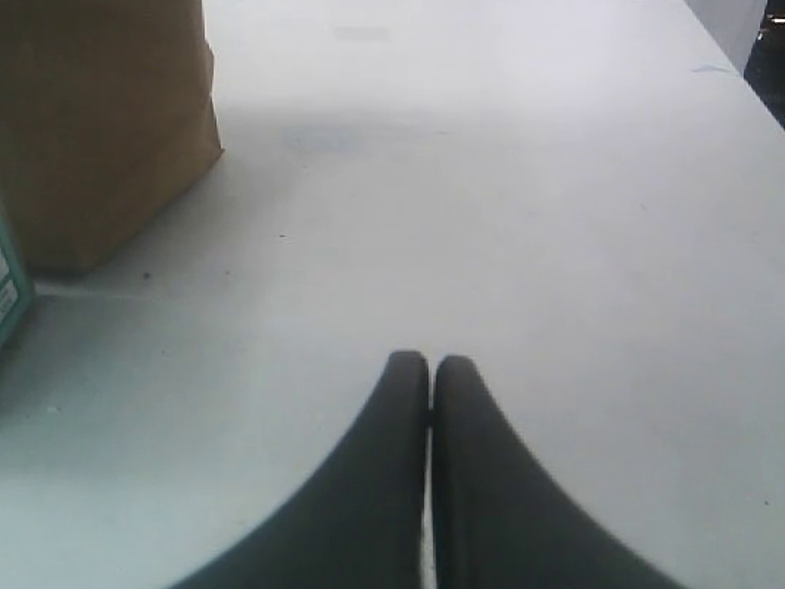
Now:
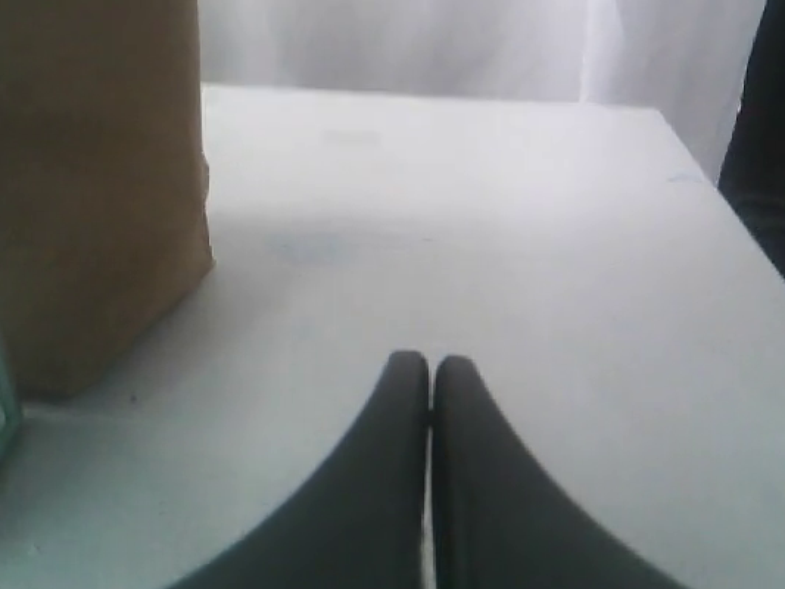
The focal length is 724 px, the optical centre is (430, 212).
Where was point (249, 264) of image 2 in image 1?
[259, 154]
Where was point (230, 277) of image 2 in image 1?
[239, 167]
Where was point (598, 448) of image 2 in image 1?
[612, 328]
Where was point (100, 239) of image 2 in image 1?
[103, 116]
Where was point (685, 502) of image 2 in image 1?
[699, 378]
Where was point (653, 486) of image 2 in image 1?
[667, 363]
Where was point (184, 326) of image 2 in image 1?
[195, 213]
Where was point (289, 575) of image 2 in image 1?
on the gripper
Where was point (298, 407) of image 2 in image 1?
[310, 289]
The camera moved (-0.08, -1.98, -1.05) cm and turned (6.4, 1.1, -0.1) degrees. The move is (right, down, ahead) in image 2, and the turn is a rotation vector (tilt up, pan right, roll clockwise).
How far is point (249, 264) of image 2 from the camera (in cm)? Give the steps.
In image 1: (259, 154)
Lens distortion: small
Without the rotation = (259, 154) rotated by (-6.4, -1.1, 0.1) degrees = (245, 235)
Disparity in y = 235 − 264 = -29 px
Pixels from centre = 235 − 212 = 23 px
Depth = (focal length × move down − pixels from centre × move ahead) / disparity = (724 × (-1.98) − 23 × (-1.05)) / (-29) = (-1433.52 − (-24.15)) / (-29) = -1409.37 / (-29) = 48.6 cm
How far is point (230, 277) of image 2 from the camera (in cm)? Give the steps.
In image 1: (239, 167)
Lens distortion: small
Without the rotation = (239, 167) rotated by (-6.4, -1.1, 0.1) degrees = (224, 248)
Disparity in y = 248 − 277 = -29 px
Pixels from centre = 248 − 212 = 36 px
Depth = (focal length × move down − pixels from centre × move ahead) / disparity = (724 × (-1.98) − 36 × (-1.05)) / (-29) = (-1433.52 − (-37.8)) / (-29) = -1395.72 / (-29) = 48.1 cm
